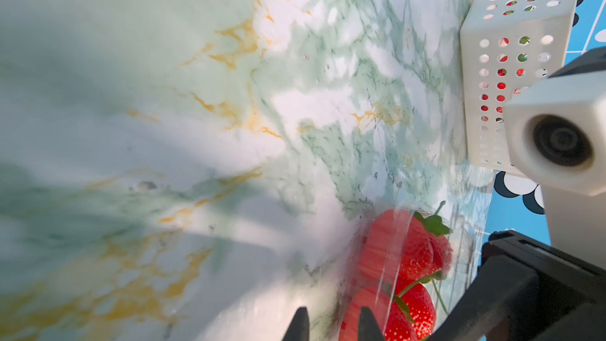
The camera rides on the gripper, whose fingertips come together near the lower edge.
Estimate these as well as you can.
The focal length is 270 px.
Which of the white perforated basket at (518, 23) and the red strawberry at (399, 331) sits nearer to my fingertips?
red strawberry

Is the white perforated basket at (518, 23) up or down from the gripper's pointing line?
up

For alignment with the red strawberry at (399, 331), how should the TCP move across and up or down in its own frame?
right by 0.037 m; down by 0.044 m

